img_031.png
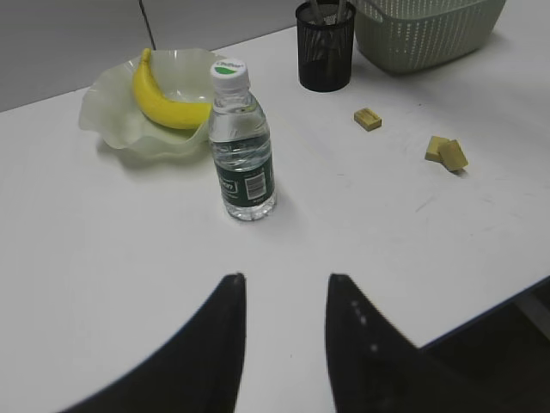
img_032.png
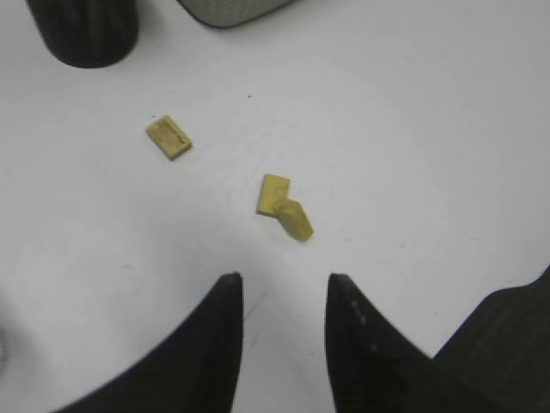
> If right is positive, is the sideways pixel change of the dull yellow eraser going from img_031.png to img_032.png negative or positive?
negative
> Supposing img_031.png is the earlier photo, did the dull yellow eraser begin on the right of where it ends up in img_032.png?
yes
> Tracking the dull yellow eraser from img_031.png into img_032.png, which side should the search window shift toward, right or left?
left
